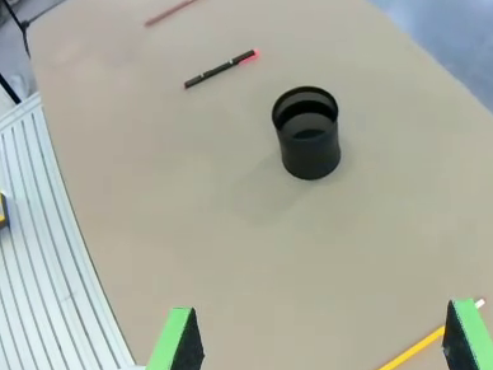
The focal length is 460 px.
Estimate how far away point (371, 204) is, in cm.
60.1
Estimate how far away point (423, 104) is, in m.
0.669
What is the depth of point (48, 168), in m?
0.830
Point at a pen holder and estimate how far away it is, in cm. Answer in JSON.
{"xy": [305, 112], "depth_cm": 59.5}
